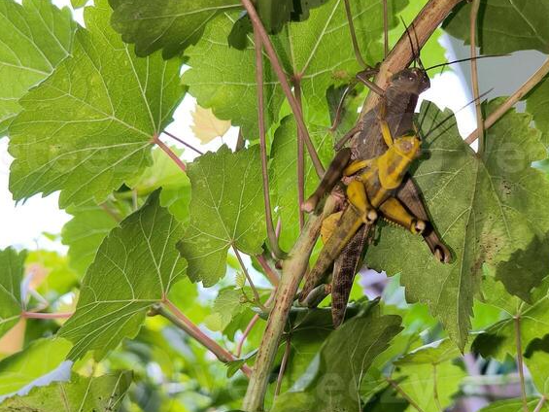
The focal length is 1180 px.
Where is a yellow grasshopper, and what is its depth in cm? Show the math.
Position in the image: (365, 197)
Edges: (301, 296), (410, 133)
Span in pixels = √((410 − 301)² + (296 − 133)²) = 196 px
Real span ≈ 4.9 cm
Depth = focal length × real span ÷ span in pixels = 1180 × 4.9 ÷ 196 = 29.5 cm
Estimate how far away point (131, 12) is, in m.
0.312
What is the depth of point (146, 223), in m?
0.343
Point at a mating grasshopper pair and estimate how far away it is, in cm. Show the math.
Position in the image: (373, 188)
Edges: (334, 324), (416, 67)
Span in pixels = √((416 − 334)² + (324 − 67)²) = 270 px
Real span ≈ 6.8 cm
Depth = focal length × real span ÷ span in pixels = 1180 × 6.8 ÷ 270 = 29.7 cm
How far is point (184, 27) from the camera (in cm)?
32.6
